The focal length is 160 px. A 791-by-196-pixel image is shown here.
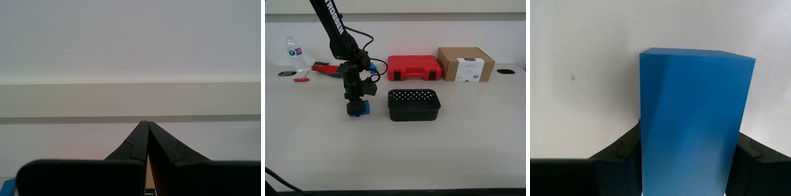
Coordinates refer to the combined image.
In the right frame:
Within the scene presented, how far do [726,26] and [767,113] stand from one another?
8.3 cm

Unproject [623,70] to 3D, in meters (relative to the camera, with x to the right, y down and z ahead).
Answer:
(-0.032, -0.023, 0.137)

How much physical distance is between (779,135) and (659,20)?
0.476 ft

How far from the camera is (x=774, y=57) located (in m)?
0.125

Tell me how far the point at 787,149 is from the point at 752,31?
0.370 ft

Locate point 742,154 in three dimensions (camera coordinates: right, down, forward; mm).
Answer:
(33, 23, 64)

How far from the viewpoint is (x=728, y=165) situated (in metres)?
0.072

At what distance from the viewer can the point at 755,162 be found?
0.056 metres

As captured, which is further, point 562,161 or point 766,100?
point 766,100

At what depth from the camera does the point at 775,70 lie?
0.128m

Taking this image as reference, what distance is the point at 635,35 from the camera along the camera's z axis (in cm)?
12.8

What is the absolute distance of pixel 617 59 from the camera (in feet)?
0.442

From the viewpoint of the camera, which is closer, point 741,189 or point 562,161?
point 562,161

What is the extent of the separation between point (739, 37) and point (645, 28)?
74 millimetres

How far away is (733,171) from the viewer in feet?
0.233

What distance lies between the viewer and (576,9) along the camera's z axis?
0.126m

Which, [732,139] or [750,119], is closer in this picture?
[732,139]

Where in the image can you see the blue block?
[693,122]
